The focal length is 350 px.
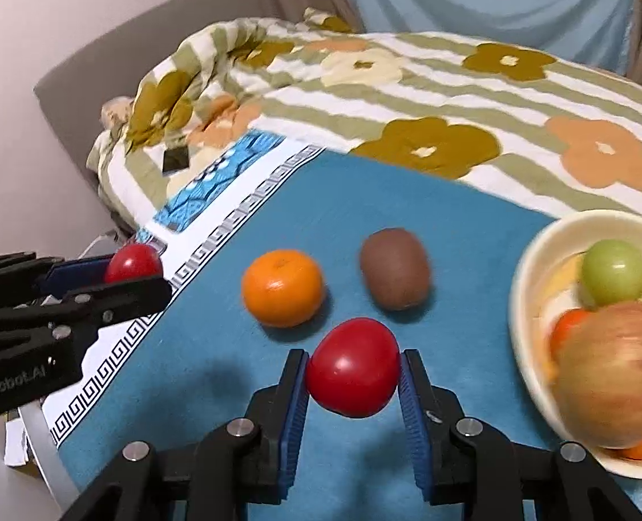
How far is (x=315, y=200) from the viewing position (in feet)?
1.110

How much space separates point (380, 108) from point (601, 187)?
53.3 centimetres

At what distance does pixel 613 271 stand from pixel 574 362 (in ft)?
0.293

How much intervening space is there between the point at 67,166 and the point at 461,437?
1453mm

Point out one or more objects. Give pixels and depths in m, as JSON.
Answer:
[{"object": "big red-yellow apple", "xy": [615, 375], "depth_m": 0.099}, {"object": "teal-blue tablecloth", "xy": [190, 402], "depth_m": 0.234}]

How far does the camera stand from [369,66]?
0.925 m

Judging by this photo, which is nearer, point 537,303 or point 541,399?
point 541,399

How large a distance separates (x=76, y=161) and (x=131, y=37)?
19.84 inches

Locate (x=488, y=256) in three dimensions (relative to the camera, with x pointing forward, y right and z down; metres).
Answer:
(0.251, 0.130, -0.004)

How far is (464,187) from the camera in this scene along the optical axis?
308 mm

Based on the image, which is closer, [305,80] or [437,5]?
[305,80]

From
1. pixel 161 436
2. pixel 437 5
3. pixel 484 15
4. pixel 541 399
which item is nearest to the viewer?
pixel 541 399

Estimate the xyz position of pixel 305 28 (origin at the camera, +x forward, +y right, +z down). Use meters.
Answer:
(1.349, -0.095, -1.061)

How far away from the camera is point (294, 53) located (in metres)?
1.066

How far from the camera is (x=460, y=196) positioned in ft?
0.987

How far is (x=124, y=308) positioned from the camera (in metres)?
0.128

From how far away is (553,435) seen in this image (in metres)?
0.157

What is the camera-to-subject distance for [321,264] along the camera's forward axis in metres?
0.285
